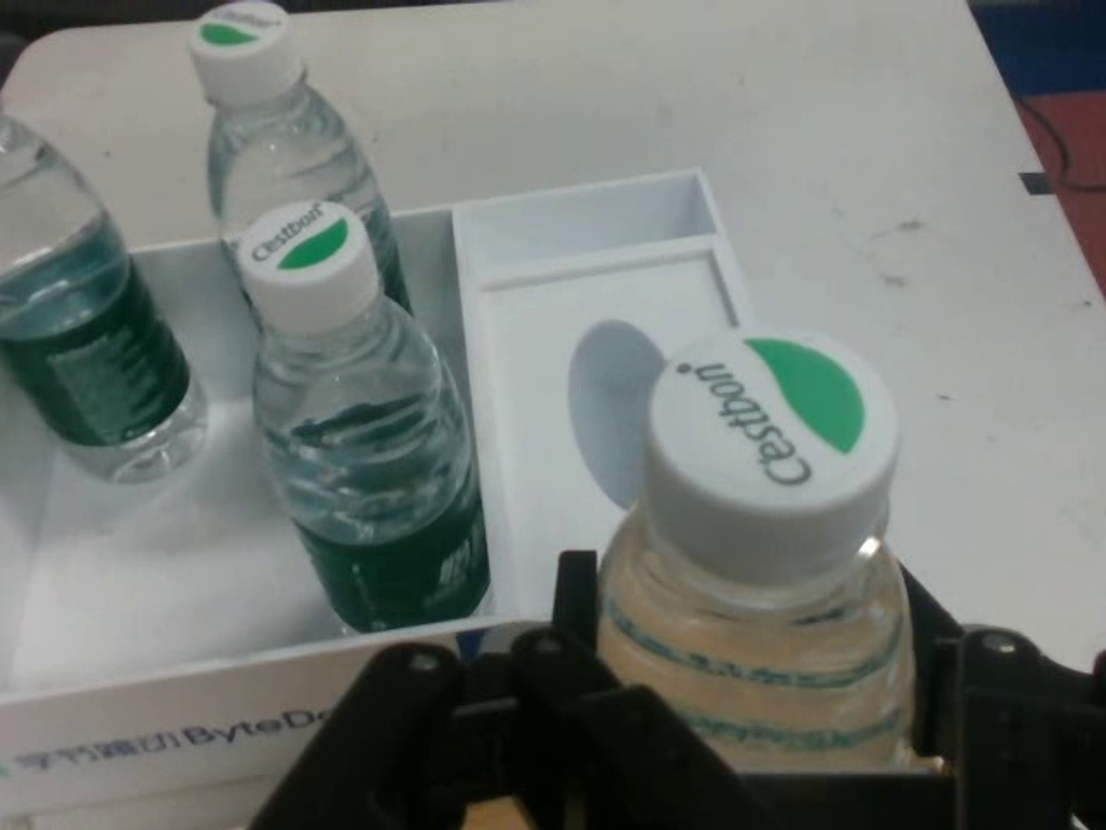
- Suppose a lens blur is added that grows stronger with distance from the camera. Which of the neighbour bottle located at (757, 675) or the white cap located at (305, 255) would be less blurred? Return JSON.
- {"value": "the neighbour bottle"}
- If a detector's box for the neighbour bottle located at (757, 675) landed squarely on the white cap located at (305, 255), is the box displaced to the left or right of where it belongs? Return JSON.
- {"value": "left"}
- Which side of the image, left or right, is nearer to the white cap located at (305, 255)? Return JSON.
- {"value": "left"}
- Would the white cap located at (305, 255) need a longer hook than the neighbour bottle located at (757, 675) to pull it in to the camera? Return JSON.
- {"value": "yes"}
